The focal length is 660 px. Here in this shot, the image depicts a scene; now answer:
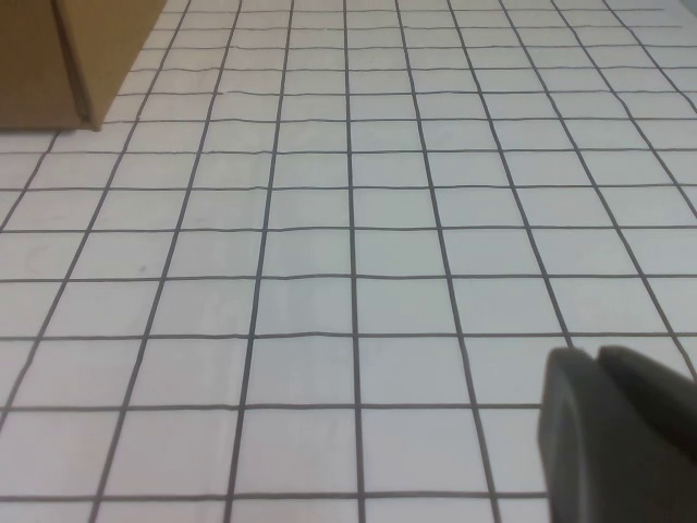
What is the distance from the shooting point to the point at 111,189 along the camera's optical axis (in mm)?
382

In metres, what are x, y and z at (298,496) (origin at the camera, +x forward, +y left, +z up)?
(0.236, 0.015, -0.081)

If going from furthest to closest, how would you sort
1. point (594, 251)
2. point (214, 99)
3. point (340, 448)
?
point (214, 99)
point (594, 251)
point (340, 448)

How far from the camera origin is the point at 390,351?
0.935 ft

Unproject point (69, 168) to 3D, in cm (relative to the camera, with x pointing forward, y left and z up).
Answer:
(39.9, 16.3, 6.1)

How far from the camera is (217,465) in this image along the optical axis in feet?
0.809

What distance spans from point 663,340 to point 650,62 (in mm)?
276

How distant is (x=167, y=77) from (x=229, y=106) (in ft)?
0.220

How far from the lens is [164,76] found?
19.10 inches

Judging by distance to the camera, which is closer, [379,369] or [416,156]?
[379,369]

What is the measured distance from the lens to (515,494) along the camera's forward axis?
23.5 centimetres

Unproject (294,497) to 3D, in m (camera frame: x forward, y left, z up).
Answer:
(0.236, 0.016, -0.082)

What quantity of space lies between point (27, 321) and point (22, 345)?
0.59 inches

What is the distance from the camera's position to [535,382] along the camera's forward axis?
0.270 m

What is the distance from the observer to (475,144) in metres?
0.405

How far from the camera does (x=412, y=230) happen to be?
1.134ft

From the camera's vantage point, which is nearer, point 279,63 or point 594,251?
point 594,251

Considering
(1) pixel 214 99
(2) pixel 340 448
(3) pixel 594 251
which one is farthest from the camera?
(1) pixel 214 99

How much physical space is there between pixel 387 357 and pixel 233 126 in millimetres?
217

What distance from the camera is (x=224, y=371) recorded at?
0.280 metres

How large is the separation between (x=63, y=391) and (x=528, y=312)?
0.669 feet

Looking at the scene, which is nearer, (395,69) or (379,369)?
(379,369)

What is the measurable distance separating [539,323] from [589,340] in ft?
0.071
